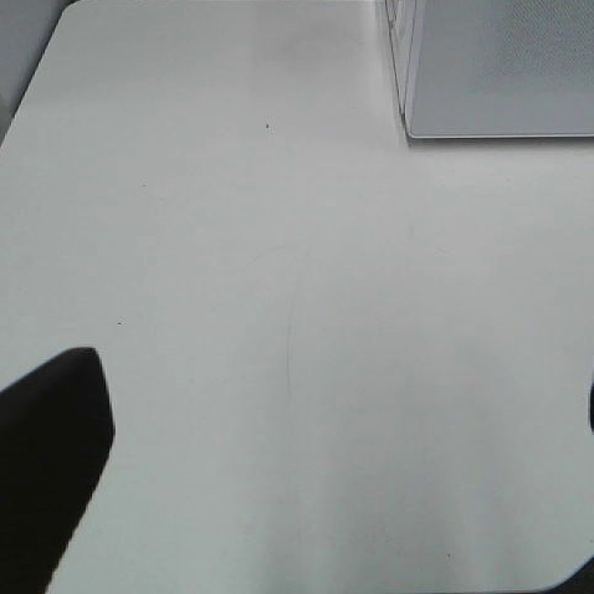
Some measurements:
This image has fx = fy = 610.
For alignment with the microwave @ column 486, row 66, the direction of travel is right.
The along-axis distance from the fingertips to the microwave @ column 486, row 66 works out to 404 mm.
